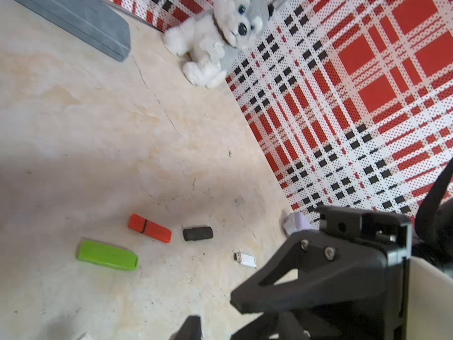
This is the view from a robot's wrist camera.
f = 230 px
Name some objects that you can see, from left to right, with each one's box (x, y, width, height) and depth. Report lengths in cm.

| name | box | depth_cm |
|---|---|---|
| green usb stick | [77, 240, 61, 31] | 23.2 |
| red usb stick | [128, 214, 44, 29] | 27.9 |

